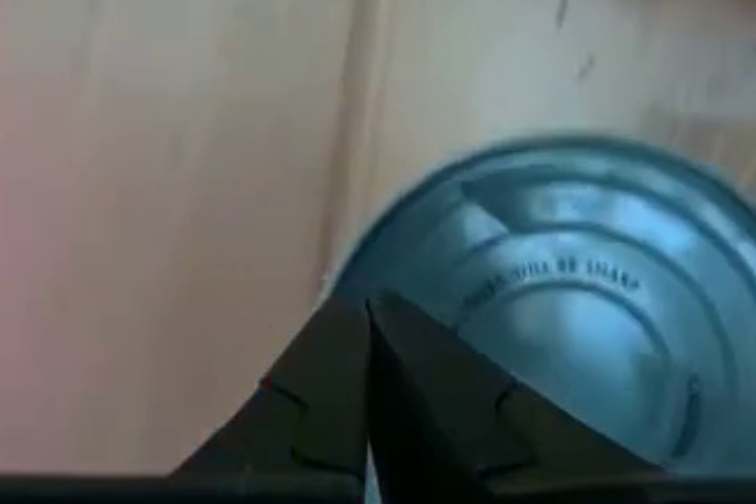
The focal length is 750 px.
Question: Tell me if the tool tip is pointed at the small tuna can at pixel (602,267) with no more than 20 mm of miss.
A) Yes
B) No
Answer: B

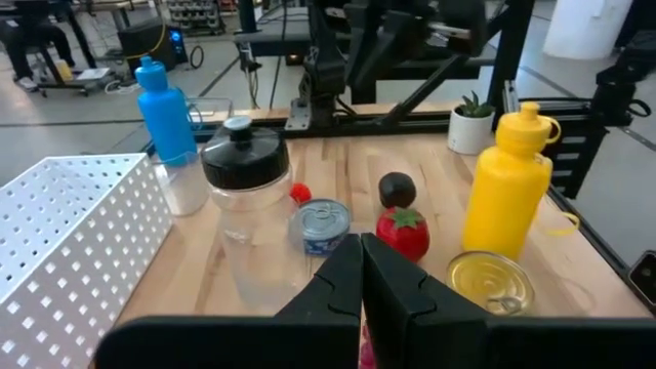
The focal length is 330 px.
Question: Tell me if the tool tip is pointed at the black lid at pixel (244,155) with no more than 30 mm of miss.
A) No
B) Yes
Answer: A

